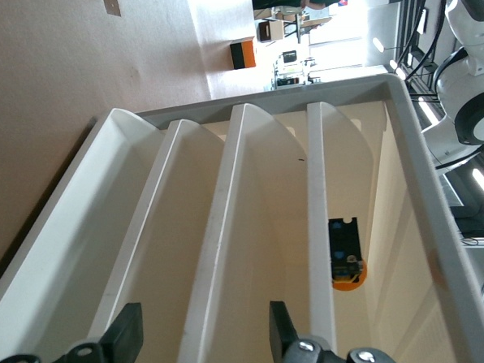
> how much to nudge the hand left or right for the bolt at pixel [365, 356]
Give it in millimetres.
right by 56
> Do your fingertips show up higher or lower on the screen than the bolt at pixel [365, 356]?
higher
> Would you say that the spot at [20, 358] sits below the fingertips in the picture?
yes
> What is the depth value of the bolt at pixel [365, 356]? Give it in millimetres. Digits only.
102
